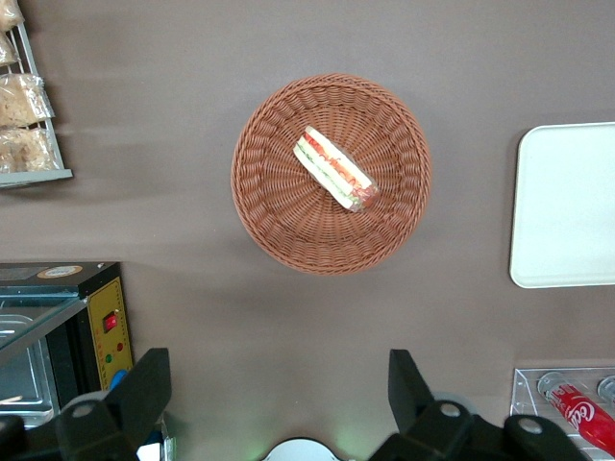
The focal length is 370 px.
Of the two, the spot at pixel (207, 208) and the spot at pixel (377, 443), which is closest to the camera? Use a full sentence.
For the spot at pixel (207, 208) versus the spot at pixel (377, 443), closer to the camera is the spot at pixel (207, 208).
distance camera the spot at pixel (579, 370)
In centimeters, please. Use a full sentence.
Along the camera's viewing axis, the spot at pixel (579, 370) is 66.6 cm out.
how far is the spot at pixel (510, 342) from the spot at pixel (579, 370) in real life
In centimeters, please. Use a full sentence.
The spot at pixel (579, 370) and the spot at pixel (510, 342) sit about 13.9 cm from each other.
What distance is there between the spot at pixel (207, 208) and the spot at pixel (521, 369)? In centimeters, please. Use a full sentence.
The distance separating the spot at pixel (207, 208) and the spot at pixel (521, 369) is roughly 62.4 cm.
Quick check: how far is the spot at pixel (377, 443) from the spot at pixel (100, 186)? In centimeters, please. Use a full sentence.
The actual distance between the spot at pixel (377, 443) and the spot at pixel (100, 186) is close to 68.3 cm.
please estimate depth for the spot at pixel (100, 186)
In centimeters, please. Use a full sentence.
The z-distance from the camera to the spot at pixel (100, 186) is 61.1 cm.
